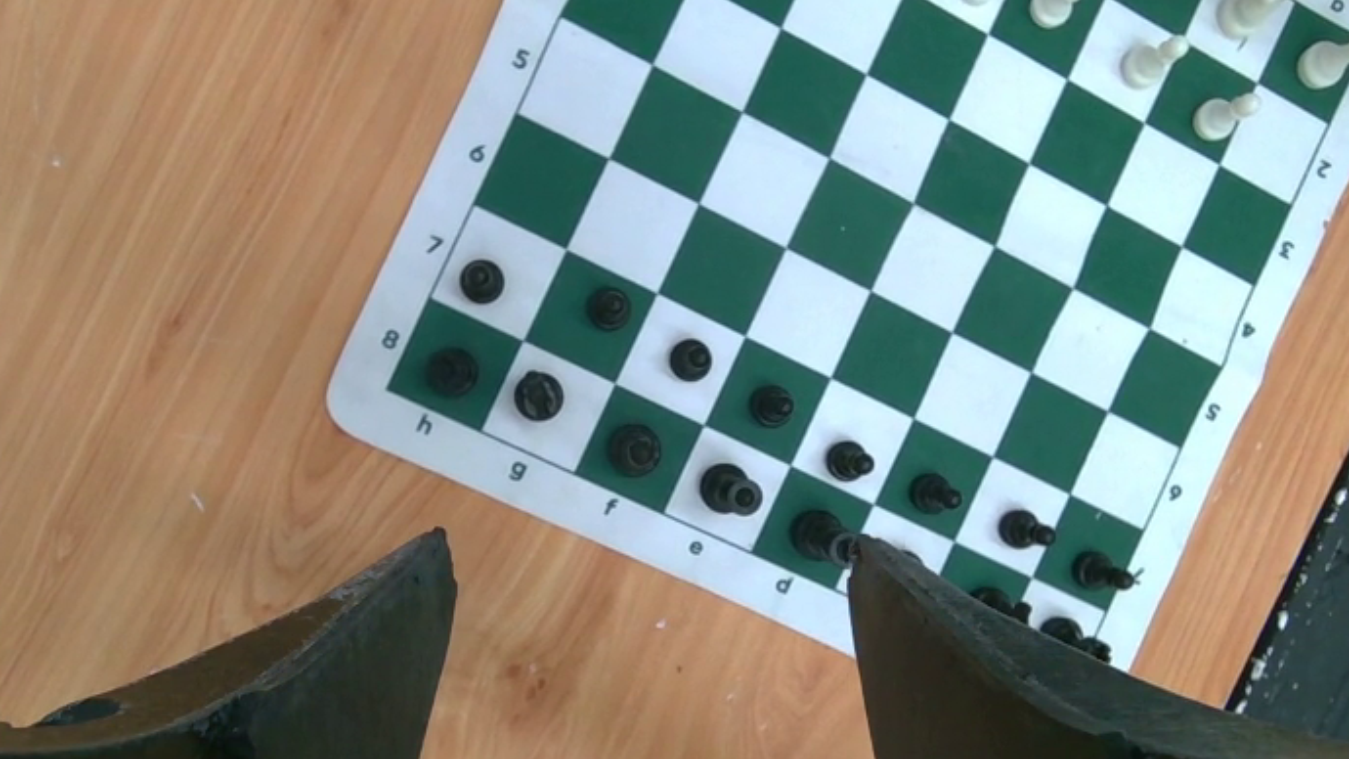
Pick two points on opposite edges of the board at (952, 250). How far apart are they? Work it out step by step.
Actual span: about 33.6 cm
Endpoints: (485, 46), (1256, 384)
Span in the image = sqrt((1256 - 485)^2 + (384 - 46)^2) = 842 px
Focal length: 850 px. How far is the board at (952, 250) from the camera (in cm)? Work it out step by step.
Distance from the camera = focal length * actual span / span in the image = 850 * 33.6 / 842 = 33.9 cm
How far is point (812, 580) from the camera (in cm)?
33.0
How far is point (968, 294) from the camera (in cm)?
33.1
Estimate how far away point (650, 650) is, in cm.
32.5
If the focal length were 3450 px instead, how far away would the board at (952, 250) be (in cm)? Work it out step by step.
Distance from the camera = focal length * actual span / span in the image = 3450 * 33.6 / 842 = 137.7 cm
